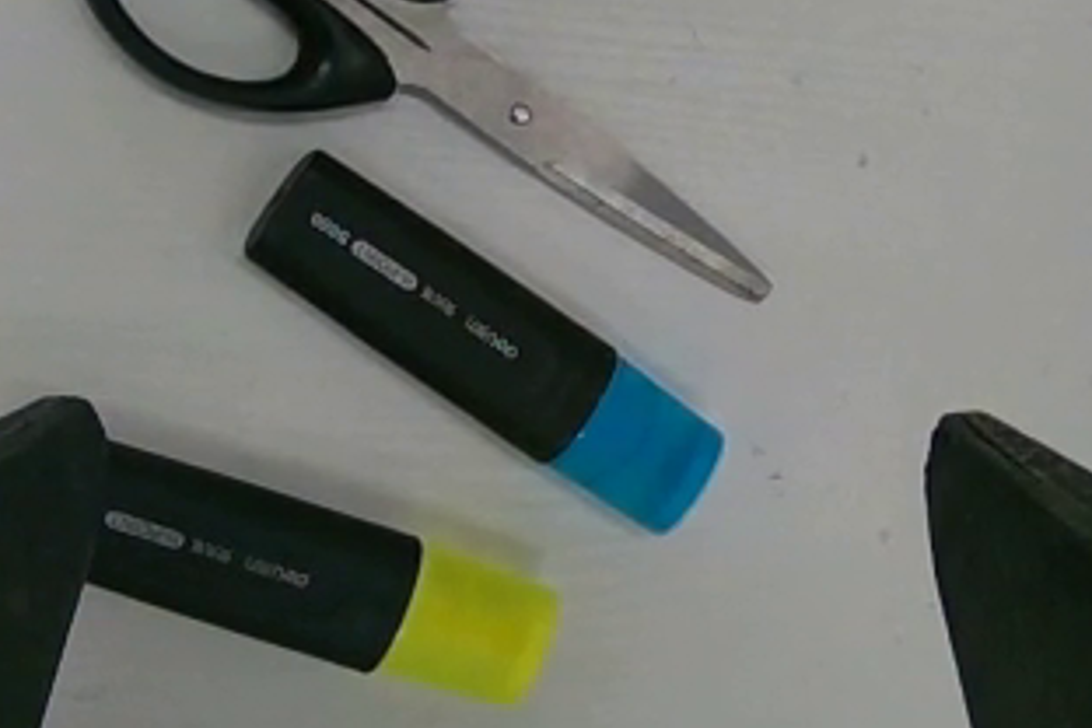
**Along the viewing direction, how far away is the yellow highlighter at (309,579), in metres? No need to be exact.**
approximately 0.25 metres

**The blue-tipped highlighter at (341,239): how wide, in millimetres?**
approximately 26 millimetres

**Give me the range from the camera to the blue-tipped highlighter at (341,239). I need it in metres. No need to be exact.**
approximately 0.25 metres

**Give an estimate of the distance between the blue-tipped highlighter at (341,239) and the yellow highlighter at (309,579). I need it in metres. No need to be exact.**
approximately 0.06 metres

